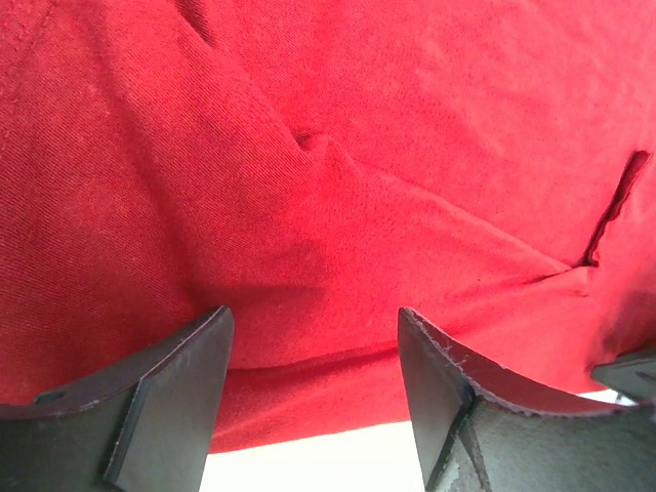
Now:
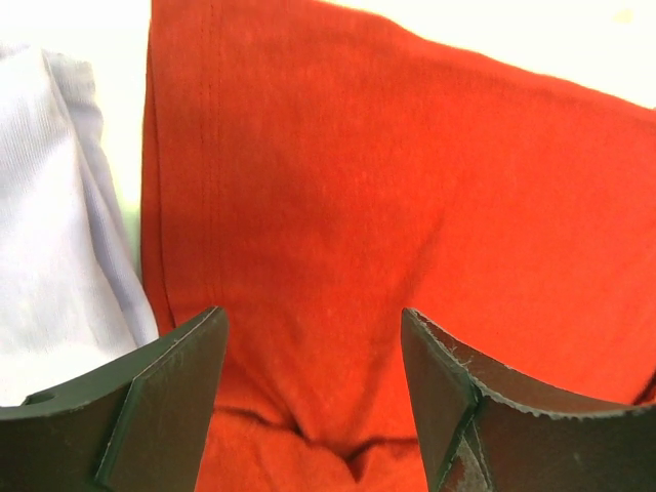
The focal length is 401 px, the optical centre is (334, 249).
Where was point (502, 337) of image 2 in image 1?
[486, 63]
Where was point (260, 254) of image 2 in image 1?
out of view
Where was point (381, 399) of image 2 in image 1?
[332, 89]
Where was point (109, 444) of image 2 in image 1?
on the gripper
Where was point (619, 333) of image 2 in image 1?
[591, 126]
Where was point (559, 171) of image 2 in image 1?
out of view
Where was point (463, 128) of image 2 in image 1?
out of view
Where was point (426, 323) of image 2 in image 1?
on the gripper
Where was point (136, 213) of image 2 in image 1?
out of view
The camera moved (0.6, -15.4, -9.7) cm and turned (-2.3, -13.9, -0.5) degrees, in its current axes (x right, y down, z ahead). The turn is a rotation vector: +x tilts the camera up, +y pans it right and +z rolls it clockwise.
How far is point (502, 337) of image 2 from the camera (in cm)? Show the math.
In image 1: (486, 63)
Lens distortion: small
Without the rotation = (486, 63) rotated by (2.3, 13.9, 0.5) degrees = (618, 17)
Disparity in y = 17 - 337 = -320 px
Pixels from centre = 17 - 249 = -232 px
Depth = (focal length * move down - pixels from centre * move ahead) / disparity = (401 * (-15.4) - (-232) * (-9.7)) / (-320) = (-6175.4 - 2250.4) / (-320) = -8425.8 / (-320) = 26.3 cm
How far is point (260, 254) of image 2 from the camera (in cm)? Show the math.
In image 1: out of view, so can't triangulate
Depth by eye: about 18.4 cm
